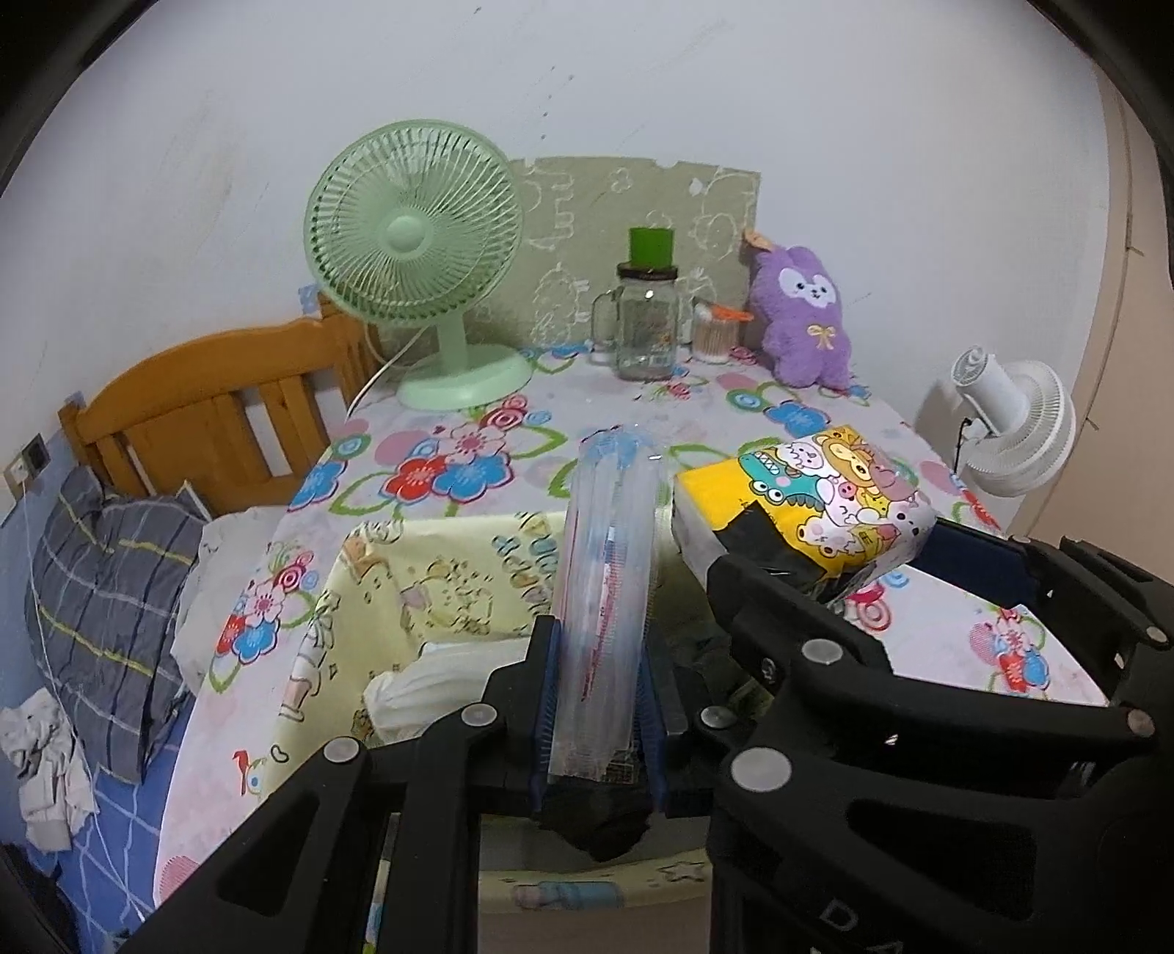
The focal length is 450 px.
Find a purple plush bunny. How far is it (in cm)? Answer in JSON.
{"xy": [792, 293], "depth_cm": 51.0}
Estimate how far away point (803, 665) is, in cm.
6.3
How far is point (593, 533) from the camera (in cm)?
12.9
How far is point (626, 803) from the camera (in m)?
0.131
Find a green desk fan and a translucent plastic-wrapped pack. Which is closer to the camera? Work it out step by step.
Green desk fan: pixel (413, 220), depth ≈ 31.3 cm
Translucent plastic-wrapped pack: pixel (605, 581), depth ≈ 12.2 cm
Depths: 12.2 < 31.3
Closer to the camera: translucent plastic-wrapped pack
